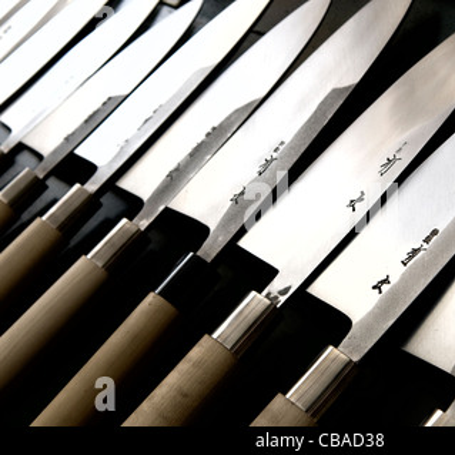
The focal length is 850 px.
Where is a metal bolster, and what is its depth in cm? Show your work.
Pixel: (323, 382)
Edges: (301, 408), (345, 355)
Size in the image = √((345 - 301)² + (408 - 355)²) = 69 px
Physical size ≈ 2.6 cm
Depth = focal length · physical size / size in the image = 850 · 2.6 / 69 = 32.0 cm
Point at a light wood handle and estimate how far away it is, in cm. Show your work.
Pixel: (110, 363)
Edges: (50, 425), (169, 303)
Size in the image = √((169 - 50)² + (425 - 303)²) = 170 px
Physical size ≈ 6.8 cm
Depth = focal length · physical size / size in the image = 850 · 6.8 / 170 = 34.0 cm
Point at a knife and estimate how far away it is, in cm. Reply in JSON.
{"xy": [438, 218], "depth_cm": 35.5}
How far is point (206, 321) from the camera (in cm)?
37.7
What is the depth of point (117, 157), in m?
0.417
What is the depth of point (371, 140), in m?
0.389
